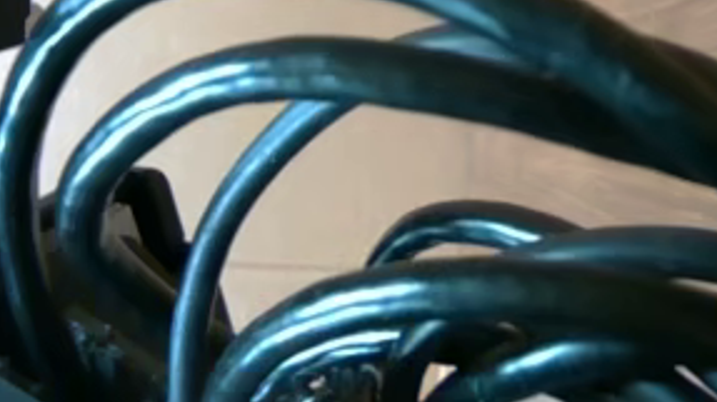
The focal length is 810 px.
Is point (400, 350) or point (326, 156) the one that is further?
point (326, 156)

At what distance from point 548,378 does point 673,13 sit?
1.410 ft

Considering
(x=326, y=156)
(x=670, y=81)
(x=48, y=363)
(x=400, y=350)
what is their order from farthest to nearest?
(x=326, y=156), (x=48, y=363), (x=400, y=350), (x=670, y=81)

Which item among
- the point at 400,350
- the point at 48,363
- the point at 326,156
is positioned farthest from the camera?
the point at 326,156

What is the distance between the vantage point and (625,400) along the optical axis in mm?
78

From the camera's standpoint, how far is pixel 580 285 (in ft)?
0.249

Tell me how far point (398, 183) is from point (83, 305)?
81.5cm

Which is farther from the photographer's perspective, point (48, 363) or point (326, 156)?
point (326, 156)

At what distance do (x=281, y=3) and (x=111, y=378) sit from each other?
32.02 inches

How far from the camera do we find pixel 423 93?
0.068 meters

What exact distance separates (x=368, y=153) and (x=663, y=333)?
0.860 meters

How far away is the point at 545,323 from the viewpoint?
7.8 centimetres

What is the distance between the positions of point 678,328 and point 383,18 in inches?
34.15

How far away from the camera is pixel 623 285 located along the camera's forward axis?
75mm

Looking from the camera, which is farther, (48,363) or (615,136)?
(48,363)

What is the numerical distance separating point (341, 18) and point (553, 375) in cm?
86.0

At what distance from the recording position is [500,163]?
817 mm

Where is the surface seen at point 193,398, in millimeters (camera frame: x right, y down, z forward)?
(-20, 25, 113)

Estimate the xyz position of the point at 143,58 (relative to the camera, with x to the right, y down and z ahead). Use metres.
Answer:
(-0.222, -0.151, 0.884)

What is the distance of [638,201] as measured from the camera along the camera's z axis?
19.58 inches

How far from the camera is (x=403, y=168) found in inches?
36.86

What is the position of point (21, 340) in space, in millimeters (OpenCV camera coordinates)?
(-48, 20, 129)

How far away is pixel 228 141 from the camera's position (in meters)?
0.890
